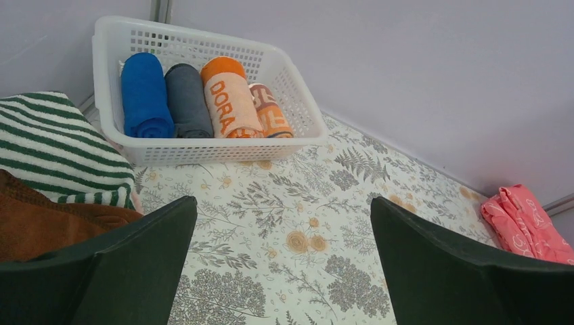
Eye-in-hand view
**Question:** Let me know the depth of the dark-and-white striped towel at pixel <57, 146>. (in centimeters) Reply in plain English.
**Answer:** The camera is 31.4 cm from the dark-and-white striped towel at pixel <57, 146>.

**Question:** Tell me how far it is between the rust-brown towel at pixel <40, 224> and the dark-and-white striped towel at pixel <57, 146>. (in centimeters) Reply in plain English.
**Answer:** Around 11.4 cm, point to point.

**Question:** Is it the spot at <525, 176> or the rust-brown towel at pixel <40, 224> that's farther from the camera? Reply in plain English.
**Answer:** Looks like the spot at <525, 176>.

**Question:** The spot at <493, 311> or the spot at <418, 120>, farther from camera? Reply in plain English.
**Answer:** I'd go with the spot at <418, 120>.

**Question:** Between the spot at <409, 117> and the spot at <307, 206>, which is nearer the lens? Reply in plain English.
**Answer:** Looks like the spot at <307, 206>.

**Question:** Okay, the spot at <280, 134> versus the spot at <70, 121>: which one's closer to the camera? Reply in plain English.
**Answer:** I'd say the spot at <70, 121>.

